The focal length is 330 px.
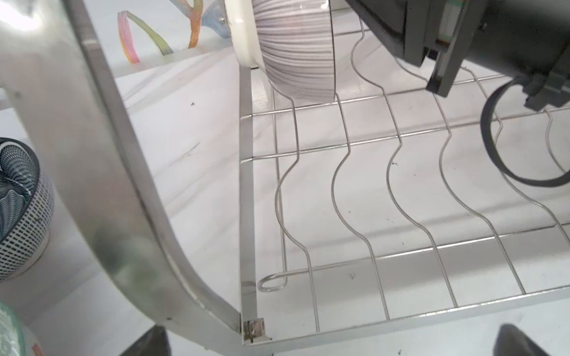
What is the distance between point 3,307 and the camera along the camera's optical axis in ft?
0.68

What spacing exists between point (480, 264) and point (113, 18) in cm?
43.4

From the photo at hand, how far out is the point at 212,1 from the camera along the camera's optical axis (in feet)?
1.31

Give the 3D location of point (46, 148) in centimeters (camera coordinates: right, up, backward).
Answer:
(-5.6, 0.7, -8.9)

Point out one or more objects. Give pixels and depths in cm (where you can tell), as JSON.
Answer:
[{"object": "striped bowl", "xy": [295, 23], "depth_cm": 17.9}, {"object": "wire shelf", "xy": [428, 203]}]

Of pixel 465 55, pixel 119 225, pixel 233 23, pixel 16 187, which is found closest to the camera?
pixel 119 225

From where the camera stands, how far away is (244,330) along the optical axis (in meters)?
0.17

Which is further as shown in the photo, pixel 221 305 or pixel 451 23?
pixel 221 305

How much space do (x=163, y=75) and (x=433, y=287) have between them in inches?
13.16

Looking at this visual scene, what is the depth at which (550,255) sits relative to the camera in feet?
0.68

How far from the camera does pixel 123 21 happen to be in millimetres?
398

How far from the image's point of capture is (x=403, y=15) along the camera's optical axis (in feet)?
0.43

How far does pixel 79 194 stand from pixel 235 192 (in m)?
0.19

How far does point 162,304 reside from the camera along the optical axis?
0.12 meters

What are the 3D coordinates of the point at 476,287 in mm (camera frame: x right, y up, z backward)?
(129, -68, -210)

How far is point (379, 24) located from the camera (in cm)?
15.1

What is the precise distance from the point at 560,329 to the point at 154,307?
0.23 meters

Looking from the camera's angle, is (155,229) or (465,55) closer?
(155,229)
